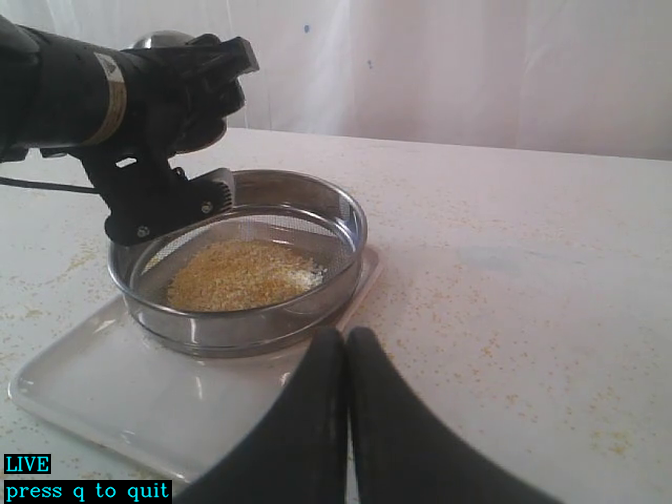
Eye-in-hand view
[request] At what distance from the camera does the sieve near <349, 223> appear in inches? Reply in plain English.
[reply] Its depth is about 17.9 in.
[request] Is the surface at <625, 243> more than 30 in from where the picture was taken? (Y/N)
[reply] N
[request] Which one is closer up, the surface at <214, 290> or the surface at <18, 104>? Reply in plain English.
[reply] The surface at <18, 104> sits closer.
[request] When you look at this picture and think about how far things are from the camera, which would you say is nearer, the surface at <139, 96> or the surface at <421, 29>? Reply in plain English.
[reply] Going with the surface at <139, 96>.
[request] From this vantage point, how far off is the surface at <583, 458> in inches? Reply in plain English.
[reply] The surface at <583, 458> sits about 11.6 in away.
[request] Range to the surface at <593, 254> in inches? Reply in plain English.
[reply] That's 18.6 in.
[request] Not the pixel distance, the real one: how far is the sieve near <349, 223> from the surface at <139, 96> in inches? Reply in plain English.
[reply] Best guess: 8.6 in.
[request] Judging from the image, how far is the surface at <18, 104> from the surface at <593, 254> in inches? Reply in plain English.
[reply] The distance is about 17.8 in.
